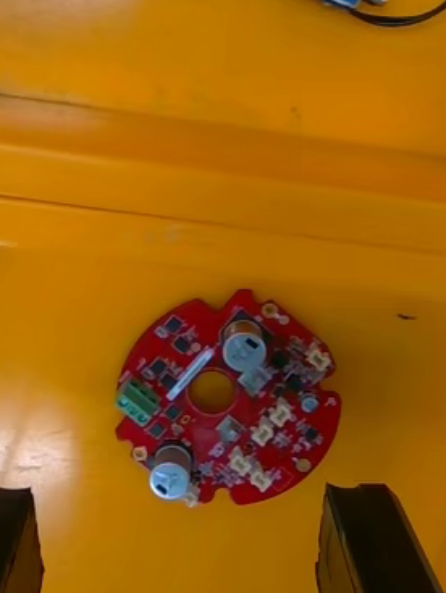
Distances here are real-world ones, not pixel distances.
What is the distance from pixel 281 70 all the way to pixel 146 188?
87mm

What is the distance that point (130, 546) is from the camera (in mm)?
310

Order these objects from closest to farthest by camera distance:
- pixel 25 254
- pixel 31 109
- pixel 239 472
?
pixel 31 109, pixel 25 254, pixel 239 472

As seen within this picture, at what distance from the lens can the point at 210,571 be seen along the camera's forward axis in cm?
32.0

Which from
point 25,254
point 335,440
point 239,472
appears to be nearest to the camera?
point 25,254

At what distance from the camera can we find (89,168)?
0.568ft

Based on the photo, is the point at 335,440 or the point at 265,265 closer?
the point at 265,265

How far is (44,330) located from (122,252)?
0.093m

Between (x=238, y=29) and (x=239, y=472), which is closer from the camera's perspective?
(x=238, y=29)

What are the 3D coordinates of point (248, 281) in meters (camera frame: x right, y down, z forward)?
(0.010, -0.006, 0.261)

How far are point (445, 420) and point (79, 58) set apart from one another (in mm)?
220

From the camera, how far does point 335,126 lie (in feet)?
0.787

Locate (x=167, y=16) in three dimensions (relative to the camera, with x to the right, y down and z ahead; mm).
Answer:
(-20, -101, 217)

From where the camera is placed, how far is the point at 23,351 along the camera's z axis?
26.4cm

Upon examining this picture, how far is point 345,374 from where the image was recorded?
283 mm

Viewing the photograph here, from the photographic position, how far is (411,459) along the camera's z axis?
0.305m

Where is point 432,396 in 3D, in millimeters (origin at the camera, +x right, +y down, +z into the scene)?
(91, 43, 292)

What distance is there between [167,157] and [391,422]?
172mm

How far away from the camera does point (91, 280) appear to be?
25.4cm

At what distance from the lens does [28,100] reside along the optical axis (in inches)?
8.82

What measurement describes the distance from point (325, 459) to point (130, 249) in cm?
16.2

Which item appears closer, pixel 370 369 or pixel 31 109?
pixel 31 109

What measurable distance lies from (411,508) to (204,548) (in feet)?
0.322
